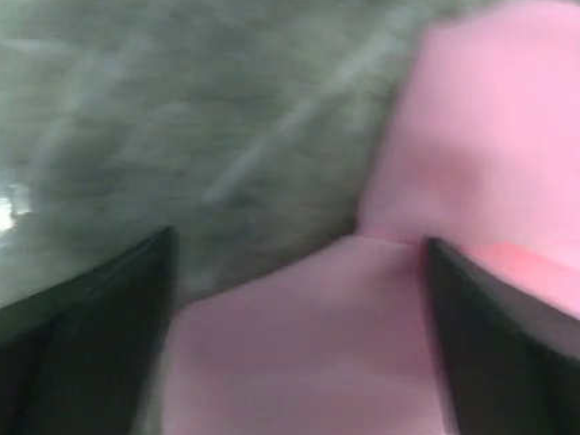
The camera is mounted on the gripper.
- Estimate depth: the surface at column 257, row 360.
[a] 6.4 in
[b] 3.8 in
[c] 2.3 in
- a
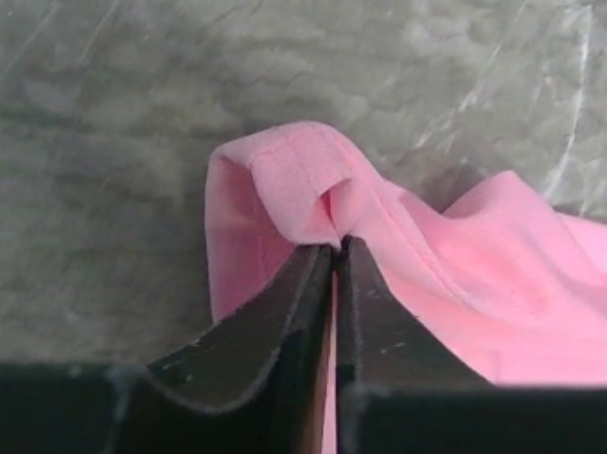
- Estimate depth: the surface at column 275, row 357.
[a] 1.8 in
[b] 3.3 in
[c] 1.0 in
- b
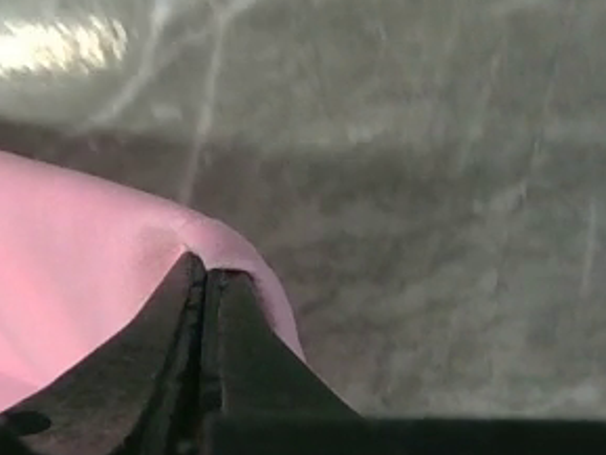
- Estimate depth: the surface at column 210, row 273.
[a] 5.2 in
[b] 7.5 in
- a
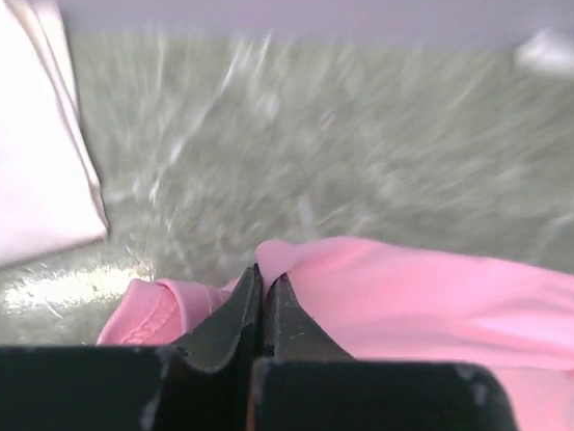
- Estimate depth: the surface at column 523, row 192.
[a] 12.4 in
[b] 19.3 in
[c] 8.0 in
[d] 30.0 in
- b
